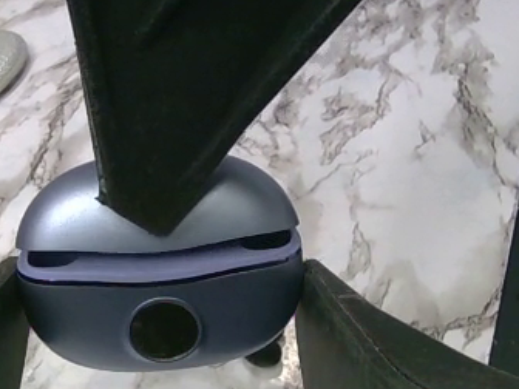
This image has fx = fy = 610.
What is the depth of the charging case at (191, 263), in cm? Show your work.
Actual span ≈ 5.9 cm
Edges: (19, 271), (301, 259)
Apparent span = sqrt((301 - 19)^2 + (271 - 259)^2) = 282 px
Depth = focal length * actual span / apparent span = 610 * 5.9 / 282 = 12.8 cm
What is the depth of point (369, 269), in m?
0.334
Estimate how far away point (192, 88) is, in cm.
10.5
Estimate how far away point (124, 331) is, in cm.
12.5
